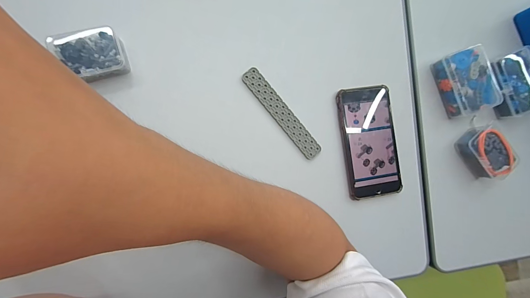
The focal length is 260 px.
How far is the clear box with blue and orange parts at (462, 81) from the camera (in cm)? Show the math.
Endpoints: (453, 53), (475, 112)
Actual size ≈ 9.7 cm
Size in the image = √((475 − 453)² + (112 − 53)²) = 63 px
Depth = focal length × actual size / size in the image = 260 × 9.7 / 63 = 40.0 cm
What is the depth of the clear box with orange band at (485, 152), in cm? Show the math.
Endpoints: (469, 128), (504, 177)
Actual size ≈ 9.1 cm
Size in the image = √((504 − 469)² + (177 − 128)²) = 60 px
Depth = focal length × actual size / size in the image = 260 × 9.1 / 60 = 39.4 cm
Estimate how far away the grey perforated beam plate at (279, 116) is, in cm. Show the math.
Endpoints: (246, 71), (316, 156)
Actual size ≈ 15.3 cm
Size in the image = √((316 − 246)² + (156 − 71)²) = 110 px
Depth = focal length × actual size / size in the image = 260 × 15.3 / 110 = 36.2 cm
